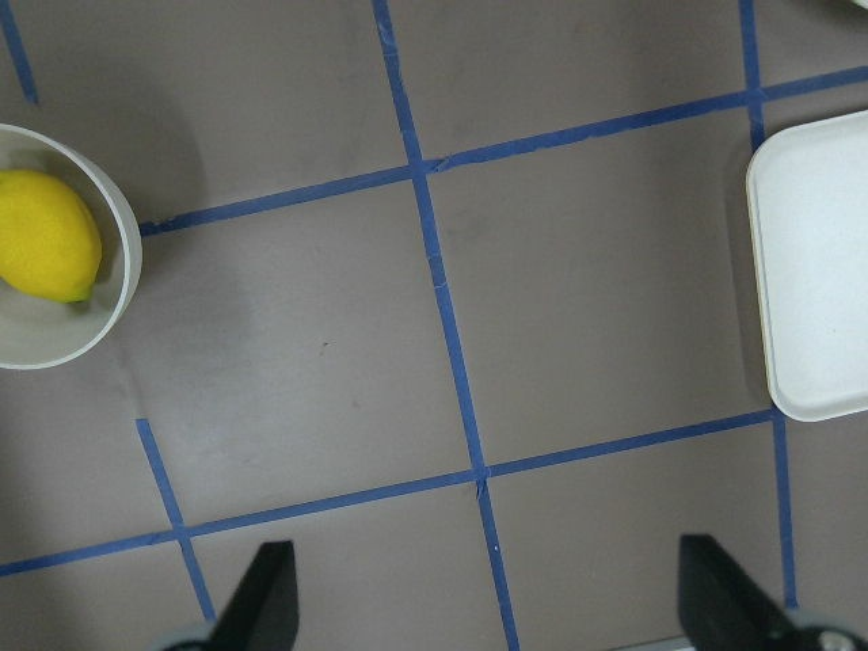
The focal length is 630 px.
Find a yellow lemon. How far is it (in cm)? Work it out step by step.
Pixel: (49, 236)
Endpoints: (50, 176), (50, 299)
Size in the image = 299 − 176 = 123 px
Physical size ≈ 7.9 cm
Distance from the camera = focal length × physical size / size in the image = 630 × 7.9 / 123 = 40.5 cm
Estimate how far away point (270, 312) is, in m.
0.463
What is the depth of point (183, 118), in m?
0.429
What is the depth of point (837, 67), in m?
0.427
